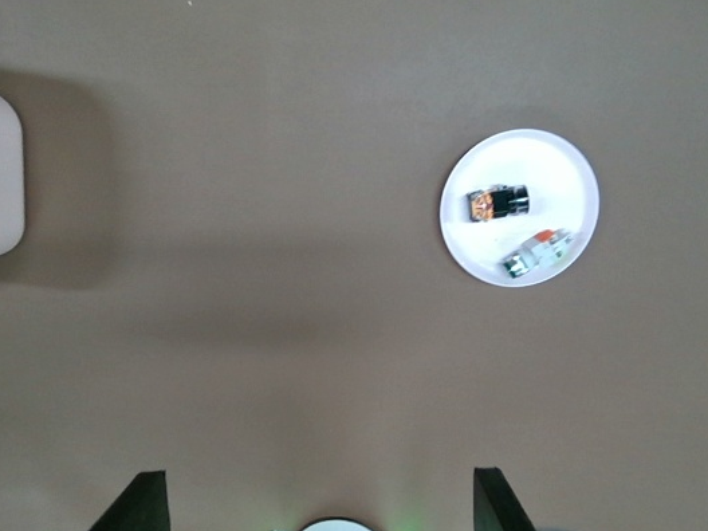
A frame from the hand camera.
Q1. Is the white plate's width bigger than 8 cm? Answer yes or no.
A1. Yes

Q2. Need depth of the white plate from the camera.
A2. 60.5 cm

